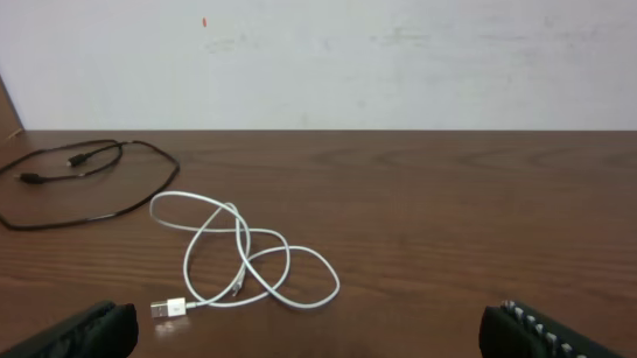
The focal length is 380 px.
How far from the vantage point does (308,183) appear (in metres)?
0.482

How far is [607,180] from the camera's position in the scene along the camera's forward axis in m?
0.474

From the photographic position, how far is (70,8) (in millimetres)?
552

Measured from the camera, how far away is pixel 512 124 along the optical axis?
61.1 cm

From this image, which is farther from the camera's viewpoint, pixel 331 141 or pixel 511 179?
pixel 331 141

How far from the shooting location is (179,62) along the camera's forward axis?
0.586m

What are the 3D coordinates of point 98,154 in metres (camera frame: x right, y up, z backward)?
(-0.332, 0.037, -0.564)

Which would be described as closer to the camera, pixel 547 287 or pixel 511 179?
pixel 547 287

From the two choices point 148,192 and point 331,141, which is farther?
point 331,141

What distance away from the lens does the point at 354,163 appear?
0.524m

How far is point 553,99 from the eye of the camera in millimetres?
589

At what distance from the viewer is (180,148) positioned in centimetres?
58.0

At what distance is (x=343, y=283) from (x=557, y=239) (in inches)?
8.79

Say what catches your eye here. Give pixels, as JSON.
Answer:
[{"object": "white cable", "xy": [242, 257]}]

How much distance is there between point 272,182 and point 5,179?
37.0 cm

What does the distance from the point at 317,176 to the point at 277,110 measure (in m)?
0.176

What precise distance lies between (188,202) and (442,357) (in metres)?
0.320

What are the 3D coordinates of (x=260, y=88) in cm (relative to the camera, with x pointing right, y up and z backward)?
(-9.2, 14.3, -60.1)
